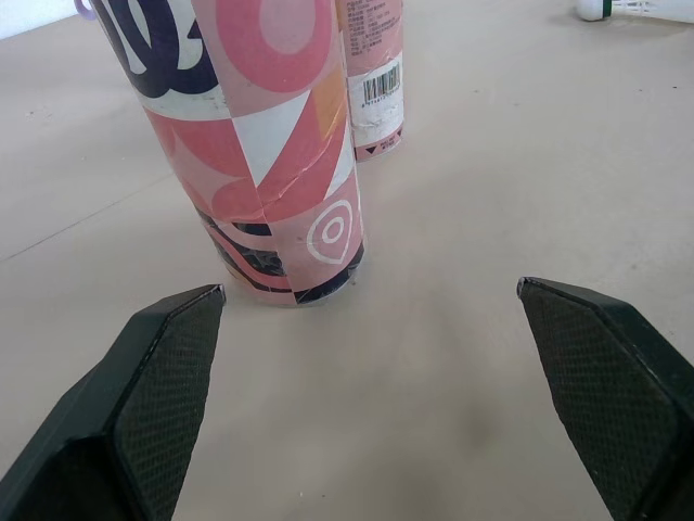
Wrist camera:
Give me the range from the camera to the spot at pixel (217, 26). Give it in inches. 3.9 in
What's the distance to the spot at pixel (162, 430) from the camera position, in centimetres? 6.8 cm
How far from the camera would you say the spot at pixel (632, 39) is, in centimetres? 30.8 cm
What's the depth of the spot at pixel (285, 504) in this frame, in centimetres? 12.2 cm
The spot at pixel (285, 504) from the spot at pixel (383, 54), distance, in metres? 0.199 m
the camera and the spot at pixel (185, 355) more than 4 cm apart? yes
